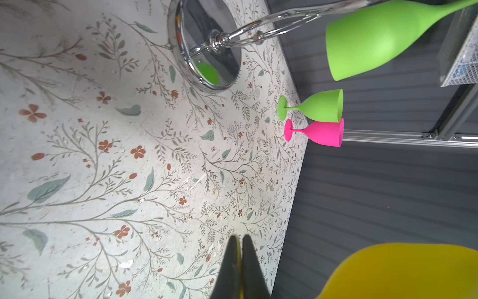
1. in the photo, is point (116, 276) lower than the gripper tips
yep
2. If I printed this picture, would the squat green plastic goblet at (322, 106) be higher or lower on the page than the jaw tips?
higher
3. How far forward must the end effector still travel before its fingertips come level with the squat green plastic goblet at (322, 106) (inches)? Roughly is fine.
15 inches
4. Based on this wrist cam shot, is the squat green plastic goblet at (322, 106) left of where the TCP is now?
nope
